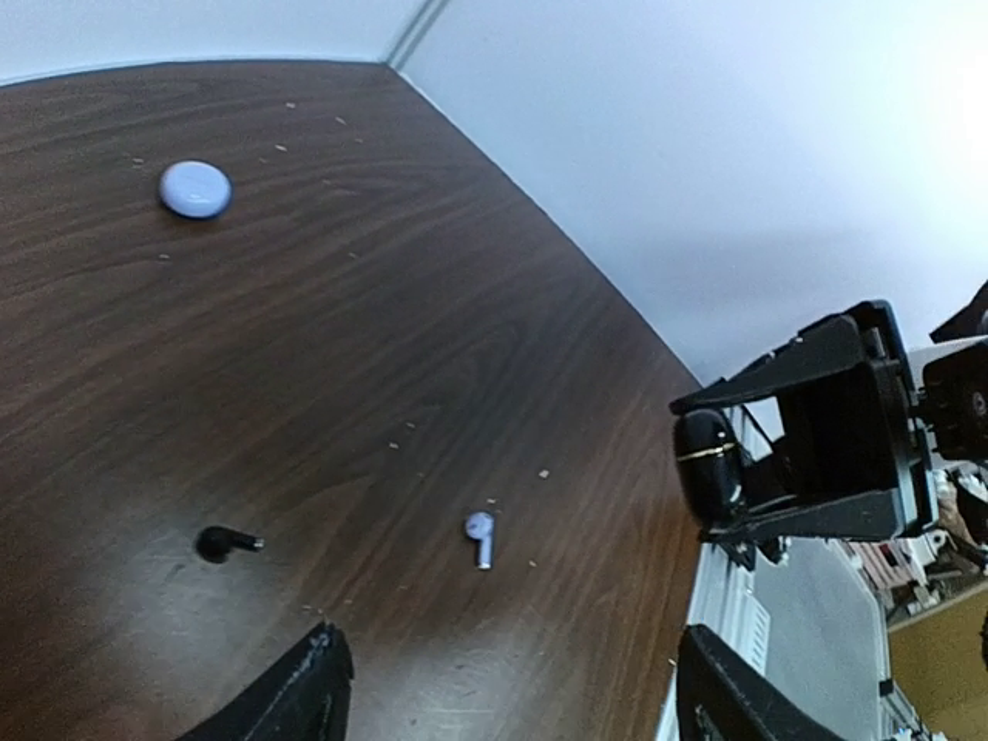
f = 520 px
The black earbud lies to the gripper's left.
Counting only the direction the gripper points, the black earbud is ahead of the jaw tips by 96 millimeters.
